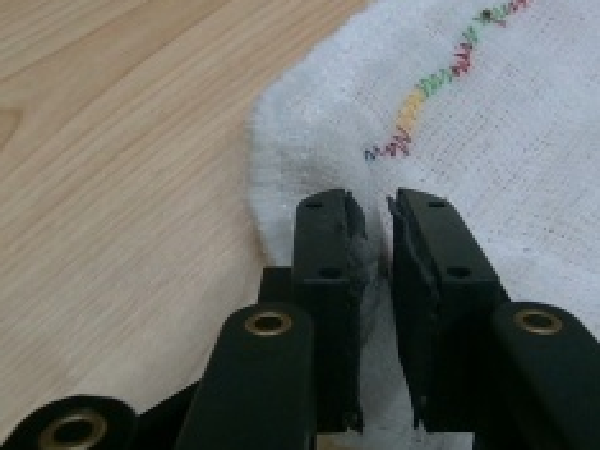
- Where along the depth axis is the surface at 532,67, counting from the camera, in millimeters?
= 140
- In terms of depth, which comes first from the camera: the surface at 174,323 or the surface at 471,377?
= surface at 471,377
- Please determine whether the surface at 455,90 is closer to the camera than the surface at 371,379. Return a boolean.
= false
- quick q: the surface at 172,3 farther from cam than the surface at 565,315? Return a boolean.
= true
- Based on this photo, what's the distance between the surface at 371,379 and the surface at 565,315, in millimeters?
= 33
